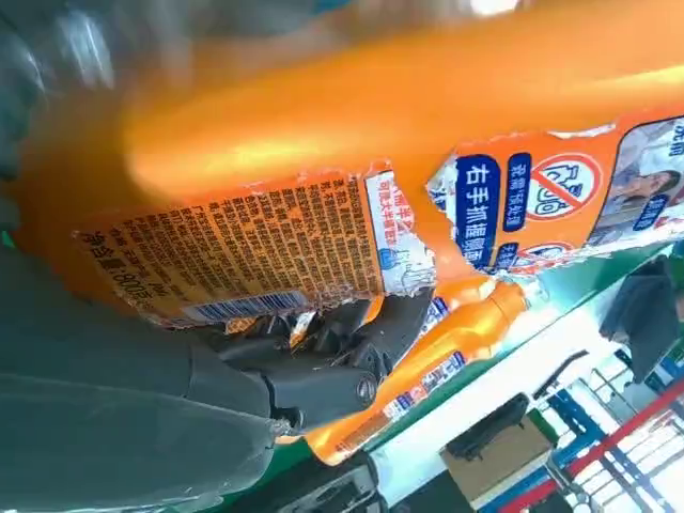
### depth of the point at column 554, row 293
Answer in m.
Roughly 0.66 meters from the viewpoint.

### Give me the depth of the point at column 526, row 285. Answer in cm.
49 centimeters.

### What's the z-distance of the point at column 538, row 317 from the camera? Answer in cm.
The point at column 538, row 317 sits about 70 centimeters away.

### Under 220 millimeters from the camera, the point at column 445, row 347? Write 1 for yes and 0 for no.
0

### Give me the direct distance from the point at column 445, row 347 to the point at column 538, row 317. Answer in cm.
32 centimeters or so.

